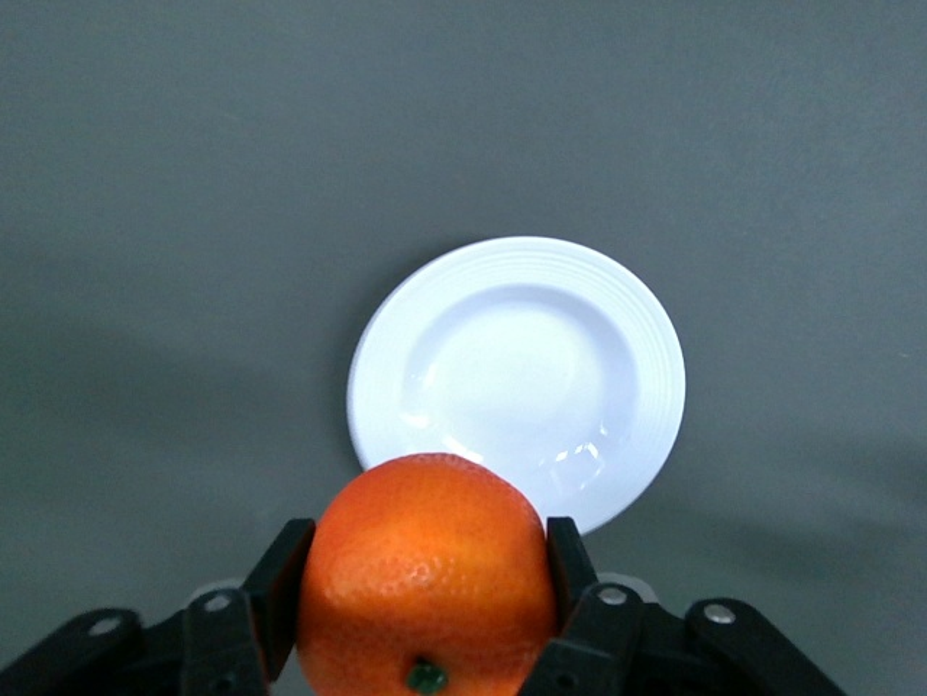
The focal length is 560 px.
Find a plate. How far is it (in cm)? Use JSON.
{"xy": [523, 355], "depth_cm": 37.6}
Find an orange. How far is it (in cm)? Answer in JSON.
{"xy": [426, 598], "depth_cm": 12.1}
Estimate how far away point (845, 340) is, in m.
0.394
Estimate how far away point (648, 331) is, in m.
0.355
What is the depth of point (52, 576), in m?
0.420
